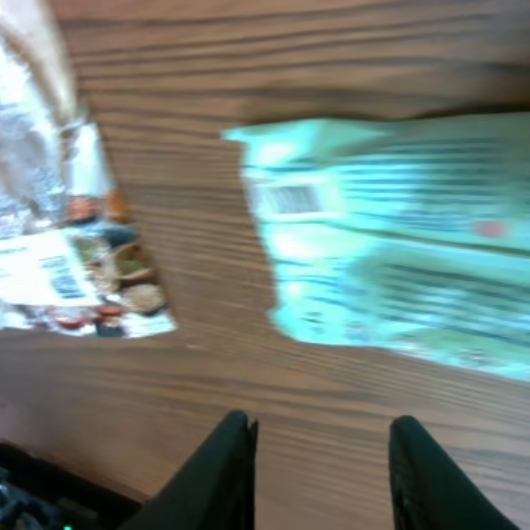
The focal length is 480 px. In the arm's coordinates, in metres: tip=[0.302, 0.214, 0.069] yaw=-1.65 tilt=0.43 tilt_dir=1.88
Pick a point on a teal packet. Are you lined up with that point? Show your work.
Teal packet: at (479, 237)
Going straight down, the gripper lands at: (408, 287)
Offset right in the picture: about 0.016 m
Offset up in the picture: about 0.020 m
Picture right, in the arm's axes = (cos(yaw), sin(yaw)) = (cos(-1.65), sin(-1.65)) = (-0.079, -0.997)
Picture up, in the arm's axes = (-sin(yaw), cos(yaw)) = (0.997, -0.079)
Move = offset right * picture right + offset up * picture up = 0.016 * (-0.079, -0.997) + 0.020 * (0.997, -0.079) = (0.019, -0.018) m
Target = tip + move = (0.302, 0.214) + (0.019, -0.018) = (0.321, 0.196) m
Distance to move = sqrt(0.019^2 + (-0.018)^2) = 0.026 m
Lined up (within 0.02 m)? 0.026 >= 0.02, so no
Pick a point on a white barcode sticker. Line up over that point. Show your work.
White barcode sticker: at (28, 267)
Going straight down, the gripper lands at: (408, 287)
Offset right in the picture: about -0.168 m
Offset up in the picture: about -0.035 m, after correcting for the viewing angle (in raw pixels, the point is above the landing spot)
Picture right, in the arm's axes = (cos(yaw), sin(yaw)) = (cos(-1.65), sin(-1.65)) = (-0.079, -0.997)
Picture up, in the arm's axes = (-sin(yaw), cos(yaw)) = (0.997, -0.079)
Move = offset right * picture right + offset up * picture up = -0.168 * (-0.079, -0.997) + (-0.035) * (0.997, -0.079) = (-0.022, 0.170) m
Target = tip + move = (0.302, 0.214) + (-0.022, 0.170) = (0.280, 0.384) m
Distance to move = sqrt((-0.022)^2 + 0.170^2) = 0.171 m
Already lined up (within 0.02 m)? 0.171 >= 0.02, so no
